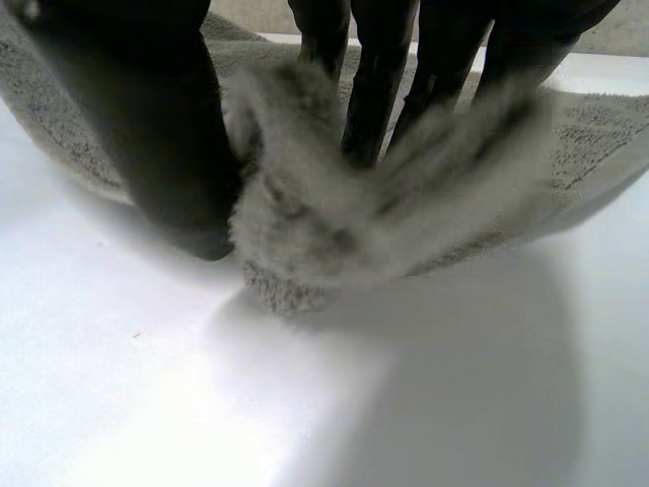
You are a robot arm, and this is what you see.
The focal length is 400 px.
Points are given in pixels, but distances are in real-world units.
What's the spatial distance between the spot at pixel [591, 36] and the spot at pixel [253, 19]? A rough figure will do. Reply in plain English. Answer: That's roughly 566mm.
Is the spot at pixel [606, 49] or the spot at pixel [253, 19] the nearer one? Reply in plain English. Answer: The spot at pixel [606, 49] is closer.
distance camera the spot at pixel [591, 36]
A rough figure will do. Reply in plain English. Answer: The depth is 496mm.
